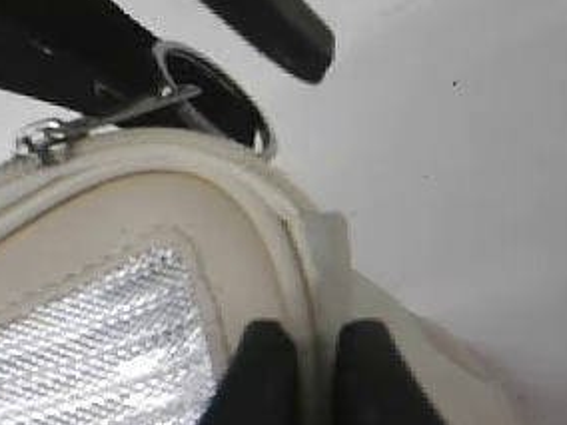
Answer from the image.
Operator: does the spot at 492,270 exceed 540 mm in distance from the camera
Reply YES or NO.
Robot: NO
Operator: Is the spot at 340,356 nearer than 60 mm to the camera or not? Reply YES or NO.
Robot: NO
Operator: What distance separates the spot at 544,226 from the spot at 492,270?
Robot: roughly 16 mm
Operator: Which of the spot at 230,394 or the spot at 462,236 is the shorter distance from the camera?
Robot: the spot at 230,394
